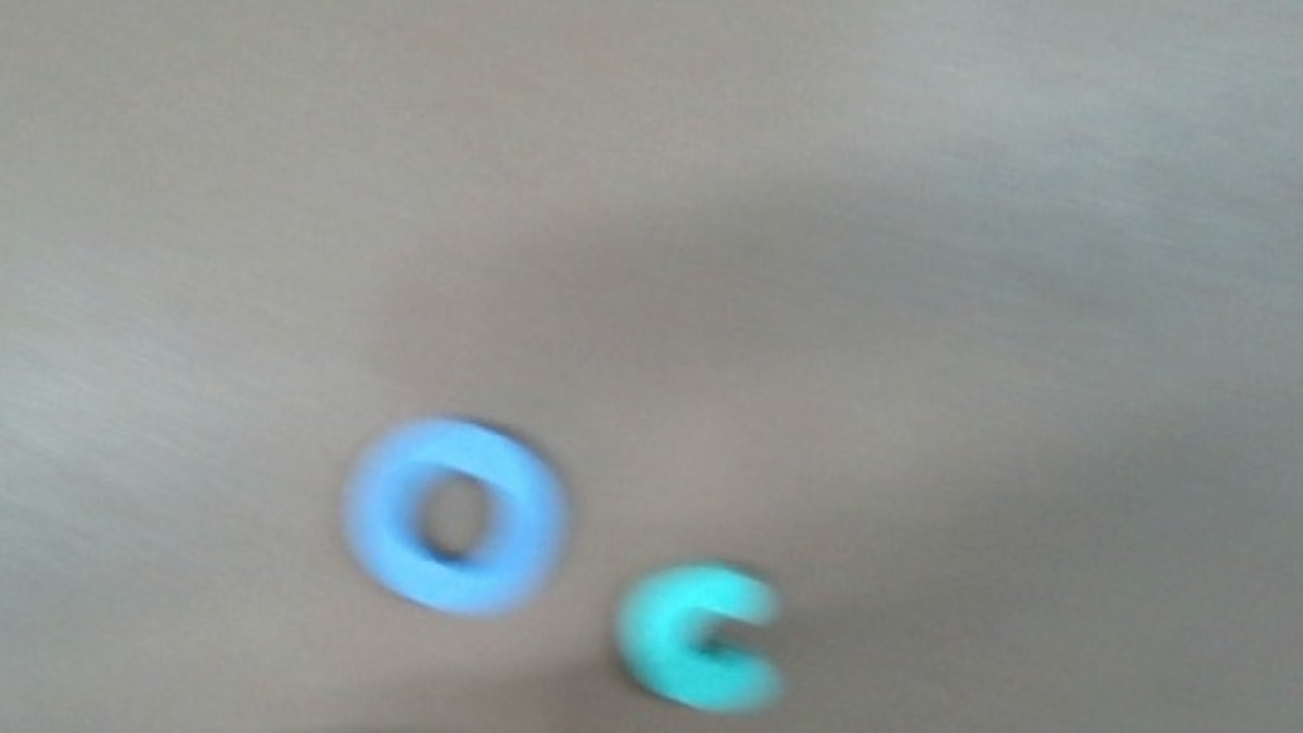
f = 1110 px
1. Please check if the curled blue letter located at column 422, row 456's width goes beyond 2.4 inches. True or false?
False.
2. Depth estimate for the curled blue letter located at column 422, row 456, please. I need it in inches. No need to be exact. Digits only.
8
